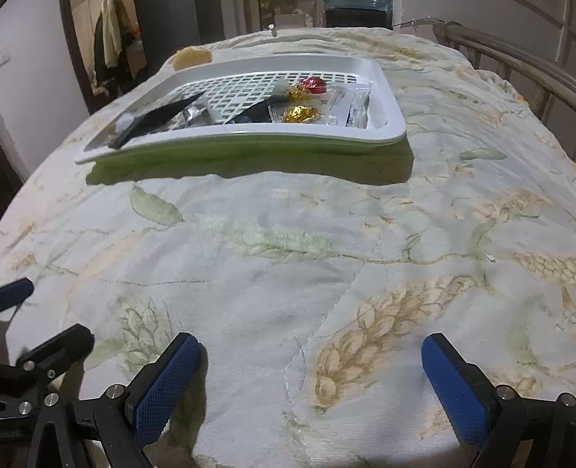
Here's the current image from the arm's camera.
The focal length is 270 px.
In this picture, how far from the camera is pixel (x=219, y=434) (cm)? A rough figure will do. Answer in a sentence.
The depth of pixel (x=219, y=434) is 8cm.
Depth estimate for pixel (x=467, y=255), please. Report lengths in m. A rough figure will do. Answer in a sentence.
The depth of pixel (x=467, y=255) is 0.12m.
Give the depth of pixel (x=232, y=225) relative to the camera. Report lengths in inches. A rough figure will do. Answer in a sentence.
Relative to the camera, pixel (x=232, y=225) sits at a depth of 6in.
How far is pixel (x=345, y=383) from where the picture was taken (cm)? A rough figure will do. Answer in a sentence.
The z-distance from the camera to pixel (x=345, y=383) is 9cm.
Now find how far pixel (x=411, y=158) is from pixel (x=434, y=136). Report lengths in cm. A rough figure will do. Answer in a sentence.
From pixel (x=434, y=136) to pixel (x=411, y=158) it is 6cm.
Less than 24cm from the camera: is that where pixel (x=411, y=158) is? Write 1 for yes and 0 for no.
1
